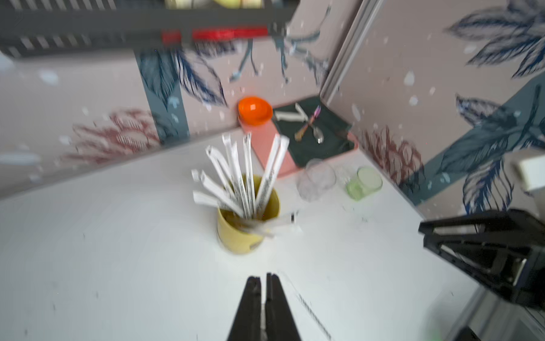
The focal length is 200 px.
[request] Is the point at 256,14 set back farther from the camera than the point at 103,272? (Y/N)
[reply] N
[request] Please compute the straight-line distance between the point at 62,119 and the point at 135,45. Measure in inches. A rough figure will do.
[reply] 12 inches
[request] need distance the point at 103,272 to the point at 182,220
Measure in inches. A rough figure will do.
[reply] 6 inches
